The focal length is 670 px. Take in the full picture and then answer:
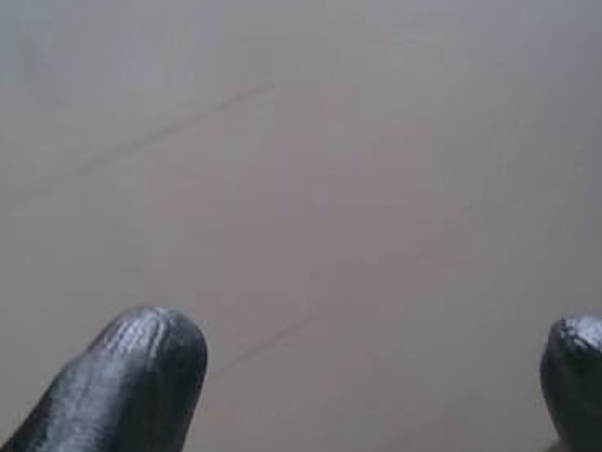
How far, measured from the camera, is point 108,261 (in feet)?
1.919

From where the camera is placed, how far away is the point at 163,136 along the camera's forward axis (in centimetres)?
56.7

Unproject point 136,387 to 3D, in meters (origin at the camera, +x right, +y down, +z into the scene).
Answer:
(-0.019, 0.019, 0.078)

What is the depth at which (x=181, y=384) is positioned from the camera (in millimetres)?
93

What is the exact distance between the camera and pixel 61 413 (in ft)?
0.228

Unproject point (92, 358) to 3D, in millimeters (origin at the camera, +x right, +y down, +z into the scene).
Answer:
(-25, 16, 82)

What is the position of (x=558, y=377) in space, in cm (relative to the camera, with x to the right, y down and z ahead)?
(3.9, 2.3, 9.8)

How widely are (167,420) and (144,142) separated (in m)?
0.495

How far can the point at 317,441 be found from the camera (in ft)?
2.658

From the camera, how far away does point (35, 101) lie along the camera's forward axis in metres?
0.506

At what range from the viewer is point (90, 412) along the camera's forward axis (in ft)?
0.231

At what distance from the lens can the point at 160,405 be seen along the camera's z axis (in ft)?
0.276

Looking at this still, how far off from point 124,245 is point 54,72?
15.5 centimetres

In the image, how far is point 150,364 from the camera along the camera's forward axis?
3.29 inches
